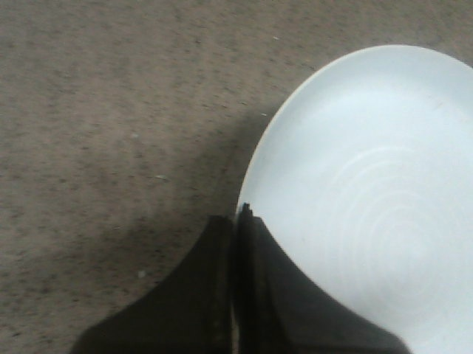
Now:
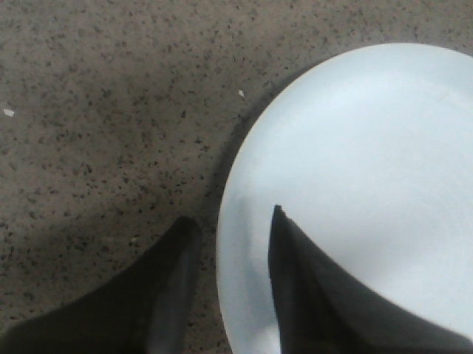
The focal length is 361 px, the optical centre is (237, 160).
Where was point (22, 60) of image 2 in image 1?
[173, 149]
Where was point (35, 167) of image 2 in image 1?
[179, 215]
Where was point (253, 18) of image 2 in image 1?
hidden
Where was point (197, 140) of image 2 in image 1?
hidden
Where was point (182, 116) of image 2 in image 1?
hidden
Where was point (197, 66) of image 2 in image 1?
hidden
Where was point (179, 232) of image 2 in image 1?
on the gripper
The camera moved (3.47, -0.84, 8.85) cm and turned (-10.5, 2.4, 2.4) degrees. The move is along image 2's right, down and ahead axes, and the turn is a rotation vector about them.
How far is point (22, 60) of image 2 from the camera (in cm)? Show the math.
Same point in image 1: (173, 149)
Lens distortion: small
Without the rotation = (173, 149) rotated by (10.5, -2.4, -2.4) degrees = (154, 84)
Parallax in x = 154 − 22 = 132 px
Pixels from centre = 154 − 237 = -83 px
Depth = (focal length × move right − pixels from centre × move ahead) / parallax = (361 × 3.47 − (-83) × 8.85) / 132 = (1252.67 − (-734.55)) / 132 = 1987.22 / 132 = 15.1 cm
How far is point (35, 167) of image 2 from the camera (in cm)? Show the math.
Same point in image 1: (179, 215)
Lens distortion: small
Without the rotation = (179, 215) rotated by (10.5, -2.4, -2.4) degrees = (165, 151)
Parallax in x = 165 − 35 = 130 px
Pixels from centre = 165 − 237 = -72 px
Depth = (focal length × move right − pixels from centre × move ahead) / parallax = (361 × 3.47 − (-72) × 8.85) / 130 = (1252.67 − (-637.2)) / 130 = 1889.87 / 130 = 14.5 cm
